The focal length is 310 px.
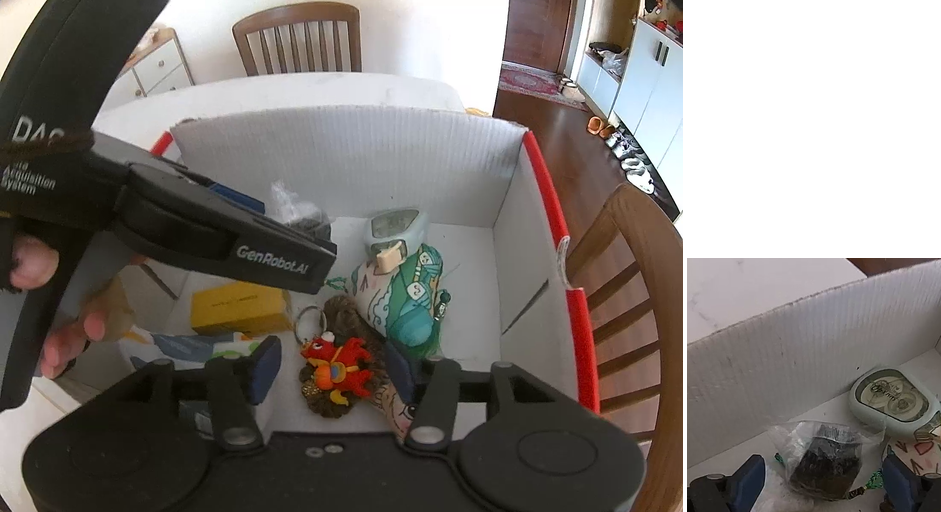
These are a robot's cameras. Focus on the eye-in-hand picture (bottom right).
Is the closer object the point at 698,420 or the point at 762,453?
the point at 698,420

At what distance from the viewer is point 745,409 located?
0.192 m

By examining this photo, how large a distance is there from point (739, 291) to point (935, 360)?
212 mm

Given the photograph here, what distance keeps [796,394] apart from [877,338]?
67 mm

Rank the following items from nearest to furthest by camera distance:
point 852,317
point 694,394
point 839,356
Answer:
1. point 694,394
2. point 852,317
3. point 839,356

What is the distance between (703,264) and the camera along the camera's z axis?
34.3 cm

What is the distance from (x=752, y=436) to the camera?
0.222m

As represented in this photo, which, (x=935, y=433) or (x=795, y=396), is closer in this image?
(x=935, y=433)

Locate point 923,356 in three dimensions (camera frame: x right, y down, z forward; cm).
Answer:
(9.8, -2.6, 26.4)

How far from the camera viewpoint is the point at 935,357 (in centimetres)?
26.5

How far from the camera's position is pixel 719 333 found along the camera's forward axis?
138 millimetres

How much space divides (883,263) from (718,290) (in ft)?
4.885

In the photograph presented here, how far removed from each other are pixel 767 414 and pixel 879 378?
0.084 metres

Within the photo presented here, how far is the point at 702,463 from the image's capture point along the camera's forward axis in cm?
21.0

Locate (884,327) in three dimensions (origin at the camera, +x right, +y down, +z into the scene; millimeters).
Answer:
(47, -39, 201)

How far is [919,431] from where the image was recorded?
17.0 cm

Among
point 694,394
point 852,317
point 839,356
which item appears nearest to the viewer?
point 694,394

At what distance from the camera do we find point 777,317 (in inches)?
5.90

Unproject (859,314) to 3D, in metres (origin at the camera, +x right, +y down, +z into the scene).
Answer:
(0.027, -0.042, 0.179)

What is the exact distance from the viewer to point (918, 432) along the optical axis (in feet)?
0.561

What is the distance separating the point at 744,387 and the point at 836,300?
0.233ft

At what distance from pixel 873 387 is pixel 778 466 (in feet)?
0.286

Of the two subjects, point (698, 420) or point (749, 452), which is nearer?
point (698, 420)
